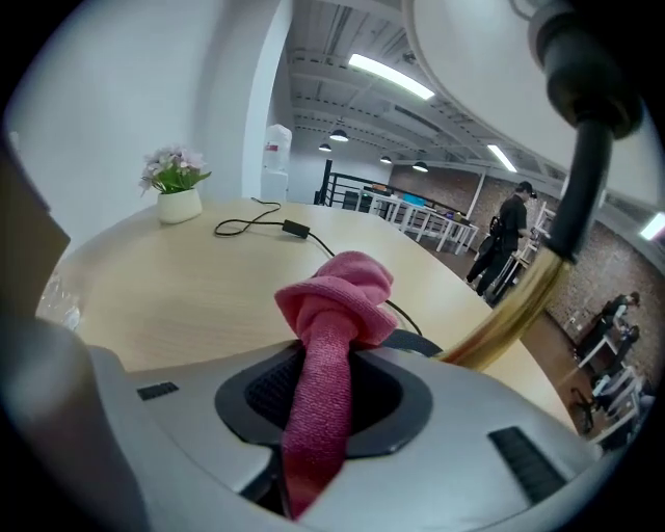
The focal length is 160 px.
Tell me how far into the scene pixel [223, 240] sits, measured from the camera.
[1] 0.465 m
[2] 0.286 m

2

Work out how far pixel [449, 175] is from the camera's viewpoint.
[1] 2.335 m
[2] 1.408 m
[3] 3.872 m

3

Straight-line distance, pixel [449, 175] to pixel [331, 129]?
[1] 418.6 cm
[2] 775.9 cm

1

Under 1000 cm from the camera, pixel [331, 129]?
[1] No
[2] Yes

2

